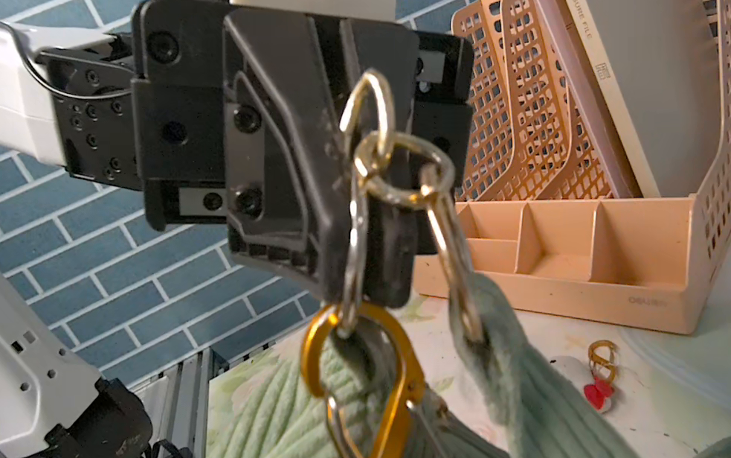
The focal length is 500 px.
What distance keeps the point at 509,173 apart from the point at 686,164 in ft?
0.74

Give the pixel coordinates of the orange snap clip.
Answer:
(391, 439)

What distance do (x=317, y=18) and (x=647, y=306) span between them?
410 millimetres

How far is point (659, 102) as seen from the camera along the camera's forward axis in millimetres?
440

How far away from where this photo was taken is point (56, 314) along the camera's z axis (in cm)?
71.5

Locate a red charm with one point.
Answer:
(598,388)

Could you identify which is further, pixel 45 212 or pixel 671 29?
pixel 45 212

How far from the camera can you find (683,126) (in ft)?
1.51

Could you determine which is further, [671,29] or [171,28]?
[671,29]

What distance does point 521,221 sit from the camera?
518 millimetres

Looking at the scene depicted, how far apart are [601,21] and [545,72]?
279 mm

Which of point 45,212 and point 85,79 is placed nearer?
point 85,79

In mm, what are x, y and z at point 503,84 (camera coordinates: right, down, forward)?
(206, -197, 715)

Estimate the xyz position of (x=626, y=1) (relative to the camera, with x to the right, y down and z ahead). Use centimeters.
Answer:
(23.7, -19.1, 42.9)

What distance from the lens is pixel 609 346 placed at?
43.9 centimetres

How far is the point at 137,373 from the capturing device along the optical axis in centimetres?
76.6

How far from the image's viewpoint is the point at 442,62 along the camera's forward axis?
0.15 m

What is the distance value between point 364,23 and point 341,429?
0.282ft

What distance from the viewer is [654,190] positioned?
43.4cm
